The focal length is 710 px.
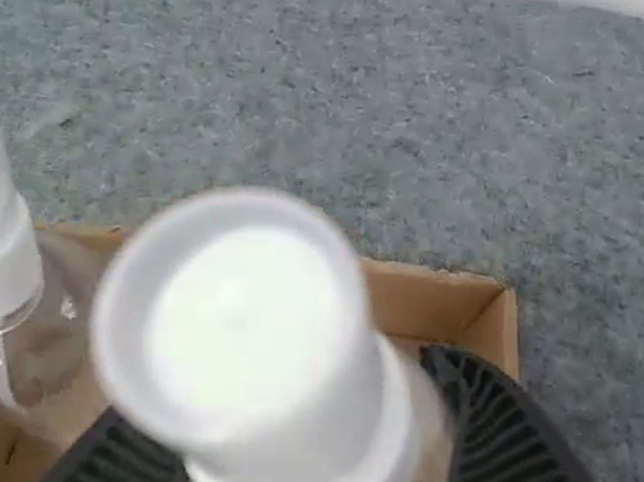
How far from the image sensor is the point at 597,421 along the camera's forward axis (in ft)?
1.096

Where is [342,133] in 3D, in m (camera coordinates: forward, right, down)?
(0.402, 0.012, -0.061)

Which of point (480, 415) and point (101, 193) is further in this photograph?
point (101, 193)

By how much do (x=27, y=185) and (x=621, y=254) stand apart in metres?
0.315

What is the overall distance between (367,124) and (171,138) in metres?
0.110

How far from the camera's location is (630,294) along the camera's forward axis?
358 mm

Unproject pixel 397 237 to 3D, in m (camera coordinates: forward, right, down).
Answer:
(0.369, 0.039, -0.002)

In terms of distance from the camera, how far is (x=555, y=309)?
1.162 feet

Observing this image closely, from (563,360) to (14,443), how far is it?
247mm

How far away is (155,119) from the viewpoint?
0.403 metres

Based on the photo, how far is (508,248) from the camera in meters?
0.367

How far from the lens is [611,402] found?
337mm

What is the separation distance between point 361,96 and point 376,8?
0.067m

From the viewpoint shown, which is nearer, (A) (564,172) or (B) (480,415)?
(B) (480,415)

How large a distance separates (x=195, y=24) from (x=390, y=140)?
5.56 inches

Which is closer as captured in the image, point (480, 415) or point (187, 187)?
point (480, 415)

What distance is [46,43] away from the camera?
0.420m

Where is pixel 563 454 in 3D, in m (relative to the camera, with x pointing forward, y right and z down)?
(0.096, 0.032, 0.029)

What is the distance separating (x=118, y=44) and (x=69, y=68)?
0.031 m

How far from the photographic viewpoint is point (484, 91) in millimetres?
416

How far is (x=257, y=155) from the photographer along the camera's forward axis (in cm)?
39.4
